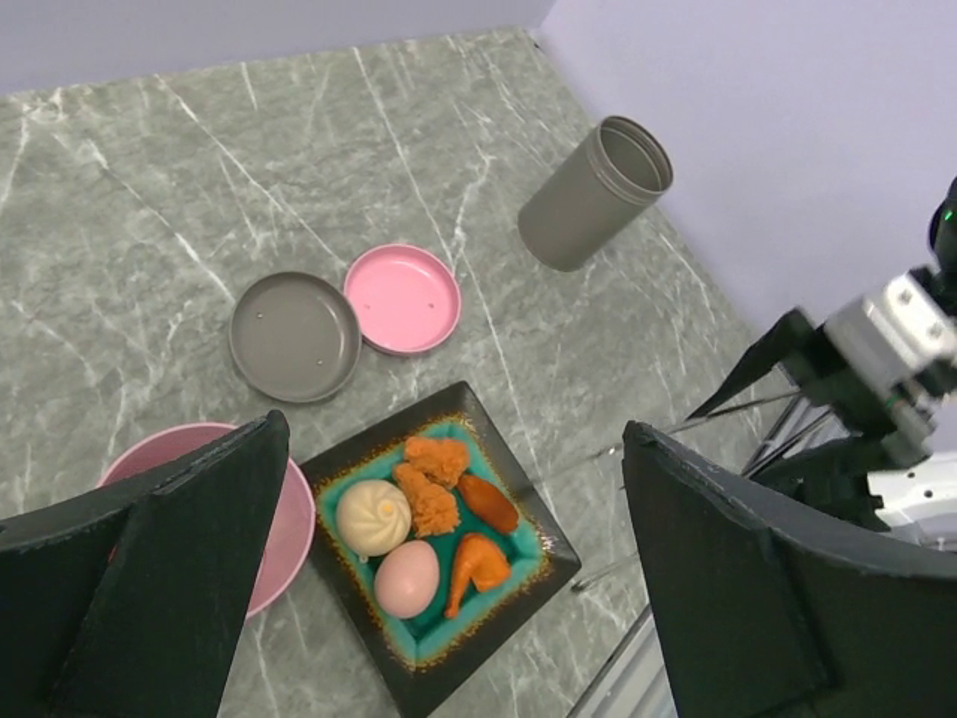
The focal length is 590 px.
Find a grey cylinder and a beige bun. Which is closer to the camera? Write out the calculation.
Grey cylinder: pixel (594, 195), depth: about 61.3 cm
Beige bun: pixel (373, 516), depth: about 44.0 cm
Depths: 44.0 < 61.3
Closer to the camera: beige bun
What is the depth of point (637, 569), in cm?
59.6
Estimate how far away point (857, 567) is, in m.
0.06
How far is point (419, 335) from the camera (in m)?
0.57
